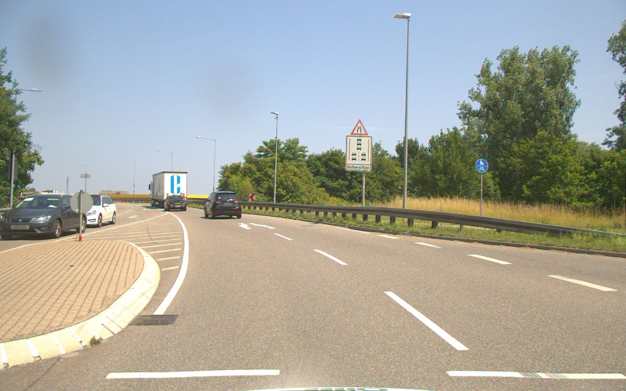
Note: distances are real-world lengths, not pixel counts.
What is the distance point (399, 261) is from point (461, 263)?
1266mm

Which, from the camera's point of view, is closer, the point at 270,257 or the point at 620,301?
the point at 620,301

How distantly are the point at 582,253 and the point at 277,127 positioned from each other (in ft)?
119

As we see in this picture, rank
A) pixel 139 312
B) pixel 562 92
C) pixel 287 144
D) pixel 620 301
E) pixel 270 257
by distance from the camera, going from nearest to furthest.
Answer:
pixel 139 312 → pixel 620 301 → pixel 270 257 → pixel 287 144 → pixel 562 92

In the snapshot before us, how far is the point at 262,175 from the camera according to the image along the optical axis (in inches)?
2545

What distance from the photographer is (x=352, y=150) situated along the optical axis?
25130 millimetres

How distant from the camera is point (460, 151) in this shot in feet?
221

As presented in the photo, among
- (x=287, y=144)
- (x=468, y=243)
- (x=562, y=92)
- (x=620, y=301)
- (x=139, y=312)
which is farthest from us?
(x=562, y=92)

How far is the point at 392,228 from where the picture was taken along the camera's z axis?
60.0 feet

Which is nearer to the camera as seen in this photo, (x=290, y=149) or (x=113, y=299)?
(x=113, y=299)

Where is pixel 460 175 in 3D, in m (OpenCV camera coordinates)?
(17.58, -1.96, 64.84)

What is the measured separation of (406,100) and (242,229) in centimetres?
837

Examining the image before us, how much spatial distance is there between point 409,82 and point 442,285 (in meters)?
14.7

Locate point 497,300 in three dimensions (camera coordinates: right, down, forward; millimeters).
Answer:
(2468, 1418, 7259)

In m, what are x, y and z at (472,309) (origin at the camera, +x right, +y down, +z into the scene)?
(1.99, 1.43, 6.76)

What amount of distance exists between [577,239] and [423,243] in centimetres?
388

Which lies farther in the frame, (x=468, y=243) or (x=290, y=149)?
(x=290, y=149)

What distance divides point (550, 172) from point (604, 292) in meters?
55.4

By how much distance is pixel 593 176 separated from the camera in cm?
6119

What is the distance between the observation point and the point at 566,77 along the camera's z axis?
259 feet

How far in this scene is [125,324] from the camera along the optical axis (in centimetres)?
590

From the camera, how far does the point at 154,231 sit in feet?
68.3

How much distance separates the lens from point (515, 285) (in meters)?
8.31
